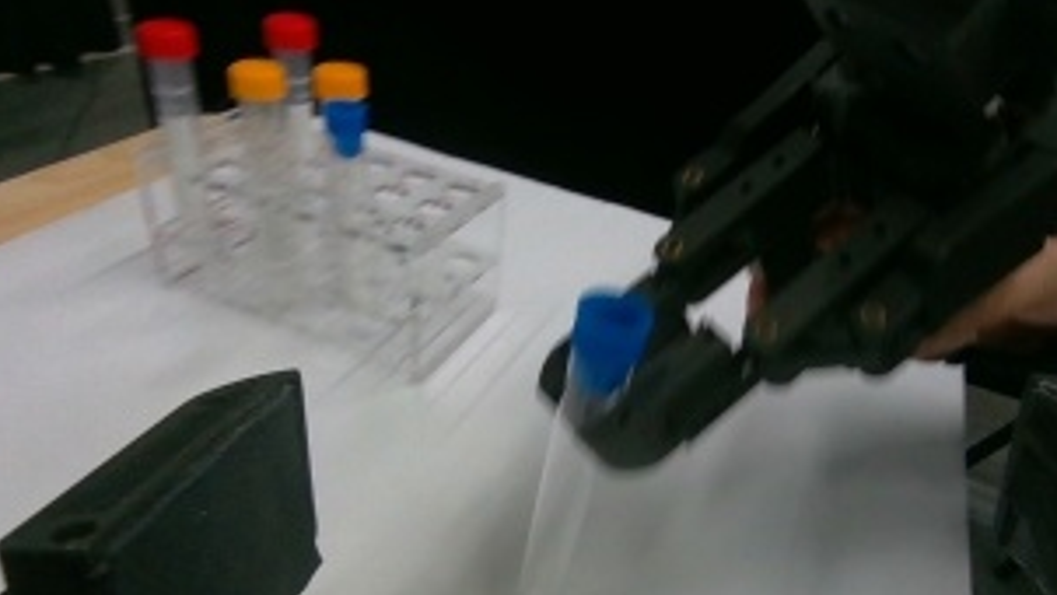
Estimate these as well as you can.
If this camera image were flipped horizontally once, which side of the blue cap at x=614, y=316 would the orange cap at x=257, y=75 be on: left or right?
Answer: right
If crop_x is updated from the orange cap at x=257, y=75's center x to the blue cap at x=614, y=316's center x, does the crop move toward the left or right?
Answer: right
